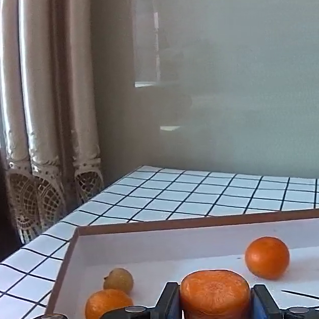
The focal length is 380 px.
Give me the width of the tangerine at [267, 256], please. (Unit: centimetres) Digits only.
4.4

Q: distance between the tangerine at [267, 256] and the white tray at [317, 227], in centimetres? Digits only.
9.8

